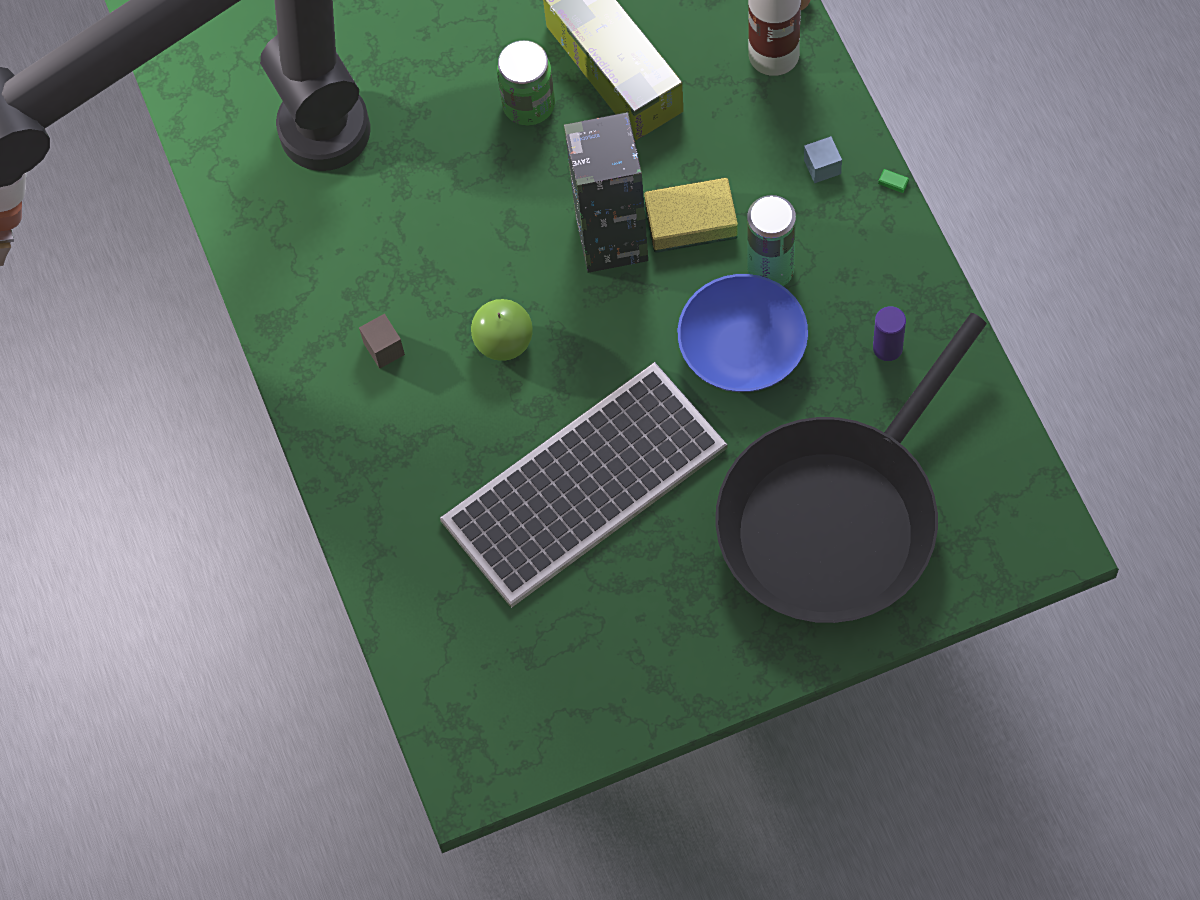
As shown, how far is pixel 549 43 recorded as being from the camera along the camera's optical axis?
330.4 centimetres

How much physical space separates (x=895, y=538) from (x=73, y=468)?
1.28m

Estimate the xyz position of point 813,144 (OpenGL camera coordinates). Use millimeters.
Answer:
(246, 351, -3193)

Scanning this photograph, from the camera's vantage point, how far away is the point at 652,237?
3.16m

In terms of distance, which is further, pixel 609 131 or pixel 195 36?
pixel 195 36

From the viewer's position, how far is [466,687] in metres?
2.99

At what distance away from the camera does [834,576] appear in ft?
9.88

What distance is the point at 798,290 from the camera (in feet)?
10.36

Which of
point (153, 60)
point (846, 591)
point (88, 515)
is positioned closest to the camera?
point (846, 591)

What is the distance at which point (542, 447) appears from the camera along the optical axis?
3.08 m

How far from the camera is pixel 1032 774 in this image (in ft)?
11.61

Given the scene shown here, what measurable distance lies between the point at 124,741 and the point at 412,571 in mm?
749

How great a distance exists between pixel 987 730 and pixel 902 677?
0.422ft

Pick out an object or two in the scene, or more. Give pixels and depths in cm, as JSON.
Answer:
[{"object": "block", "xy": [822, 159], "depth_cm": 318.5}, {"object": "keyboard", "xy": [583, 484], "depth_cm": 305.7}]

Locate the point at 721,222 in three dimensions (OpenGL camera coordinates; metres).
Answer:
(0.138, 0.259, -3.158)

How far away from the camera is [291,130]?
127.32 inches

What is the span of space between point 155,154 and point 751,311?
1184 millimetres

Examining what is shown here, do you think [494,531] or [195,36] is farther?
[195,36]
